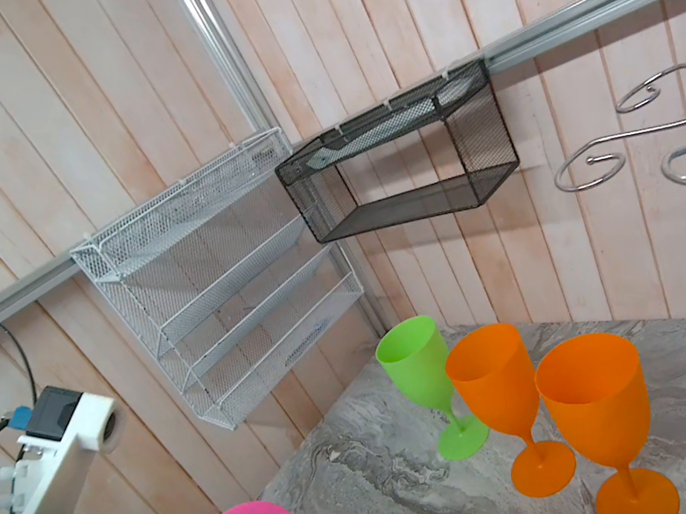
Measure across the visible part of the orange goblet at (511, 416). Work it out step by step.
Physical size: about 18.8 cm
Endpoints: (473, 331), (547, 495)
Size in pixels = sqrt((547 - 473)^2 + (495 - 331)^2) = 180 px
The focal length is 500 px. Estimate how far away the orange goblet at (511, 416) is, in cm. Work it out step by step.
Distance = focal length * physical size / size in pixels = 500 * 18.8 / 180 = 52.2 cm
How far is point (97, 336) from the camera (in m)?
0.723
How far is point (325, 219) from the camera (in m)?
0.819
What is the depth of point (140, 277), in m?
0.738
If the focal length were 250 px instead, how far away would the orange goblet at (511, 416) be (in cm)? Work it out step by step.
Distance = focal length * physical size / size in pixels = 250 * 18.8 / 180 = 26.1 cm
